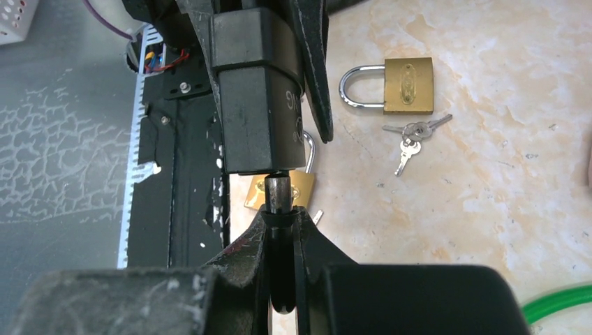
Q: Forward gap along the gripper's pointing direction between gripper tips and the key near (410, 146), in inches? Answer in JSON.
A: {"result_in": 5.5}
Q: Would you say the brass padlock near (408, 72) is left or right of the gripper? Answer in JSON.
A: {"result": "right"}
Q: Find the distance between the brass padlock near (408, 72) and the camera. Answer in inches. Answer in JSON.
A: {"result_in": 12.8}
Q: quick check: the key near (410, 146) left or right of the tool tip
Answer in JSON.
A: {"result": "right"}
